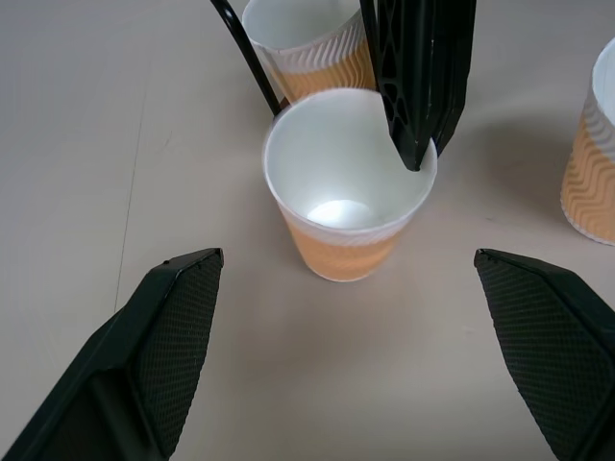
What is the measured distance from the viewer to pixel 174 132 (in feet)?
1.106

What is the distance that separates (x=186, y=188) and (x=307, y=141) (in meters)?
0.144

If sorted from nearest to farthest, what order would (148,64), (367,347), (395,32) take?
(395,32) → (367,347) → (148,64)

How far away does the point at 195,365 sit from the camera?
0.083m

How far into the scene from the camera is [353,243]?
0.168 m

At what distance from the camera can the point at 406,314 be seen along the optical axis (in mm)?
211

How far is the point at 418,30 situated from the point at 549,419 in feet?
0.383

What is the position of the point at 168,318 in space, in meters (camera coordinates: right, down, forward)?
(-0.026, 0.016, 0.069)

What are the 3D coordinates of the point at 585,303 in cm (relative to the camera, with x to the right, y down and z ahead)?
(5.0, 1.3, 6.7)

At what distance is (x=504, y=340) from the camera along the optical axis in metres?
0.090

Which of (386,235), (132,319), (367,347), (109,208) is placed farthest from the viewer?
(109,208)

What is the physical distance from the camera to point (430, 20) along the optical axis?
0.404 feet

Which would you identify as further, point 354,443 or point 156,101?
point 156,101

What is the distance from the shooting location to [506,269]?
8.9 centimetres

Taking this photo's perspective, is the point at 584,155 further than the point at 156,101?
No

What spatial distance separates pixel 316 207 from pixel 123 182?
195mm

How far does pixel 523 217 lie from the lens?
0.713 ft

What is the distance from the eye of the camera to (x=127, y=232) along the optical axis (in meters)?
0.300

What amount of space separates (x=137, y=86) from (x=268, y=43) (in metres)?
0.240

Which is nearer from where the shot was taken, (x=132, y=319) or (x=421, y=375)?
(x=132, y=319)

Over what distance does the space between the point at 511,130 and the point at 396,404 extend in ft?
0.599

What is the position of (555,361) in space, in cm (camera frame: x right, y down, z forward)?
(4.6, 2.4, 7.0)
